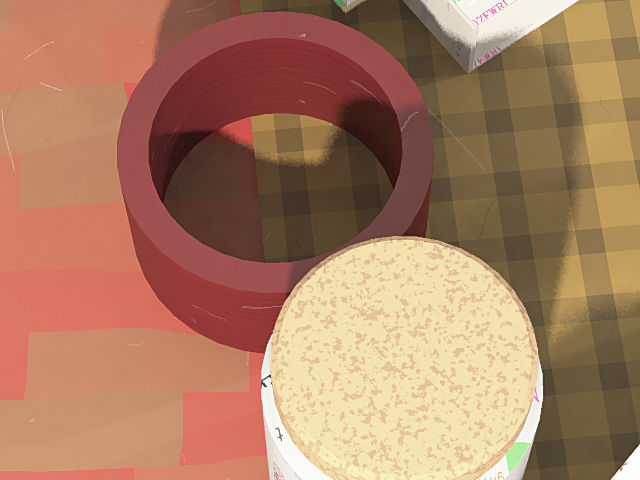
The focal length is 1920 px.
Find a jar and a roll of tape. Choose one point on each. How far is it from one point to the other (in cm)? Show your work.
Jar: pixel (401, 369), depth: about 48.3 cm
Roll of tape: pixel (240, 88), depth: about 61.4 cm
Difference in the image plane: about 9.3 cm
Depth difference = 61.4 - 48.3 = 13.1 cm
Distance = sqrt(difference in the image plane^2 + depth difference^2) = sqrt(9.3^2 + 13.1^2) = 16.1 cm
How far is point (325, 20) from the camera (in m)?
0.592
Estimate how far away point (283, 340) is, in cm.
48.7
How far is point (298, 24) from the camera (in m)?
0.592
